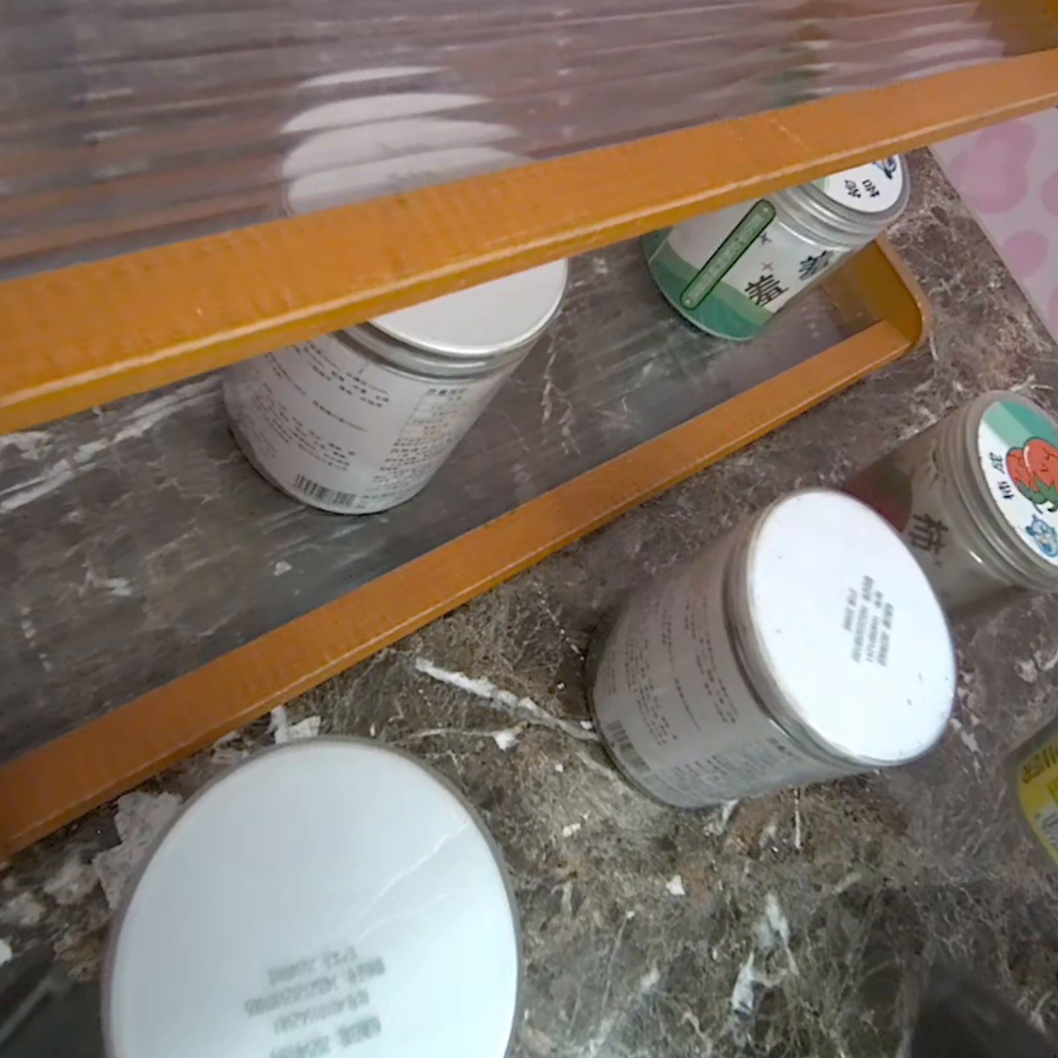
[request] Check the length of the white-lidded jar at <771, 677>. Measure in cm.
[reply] In real life, the white-lidded jar at <771, 677> is about 12.3 cm long.
